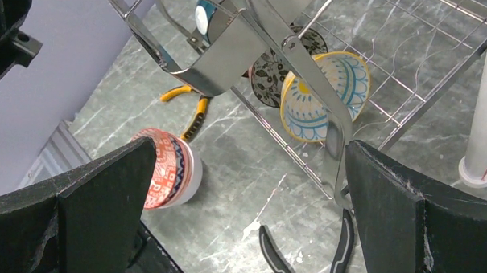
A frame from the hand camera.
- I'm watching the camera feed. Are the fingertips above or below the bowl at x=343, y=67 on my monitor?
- Below
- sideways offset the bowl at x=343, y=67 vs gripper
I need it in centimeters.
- Right by 10.4 centimetres
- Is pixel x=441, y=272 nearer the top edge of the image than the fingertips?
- No
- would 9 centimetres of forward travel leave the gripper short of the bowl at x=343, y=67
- Yes
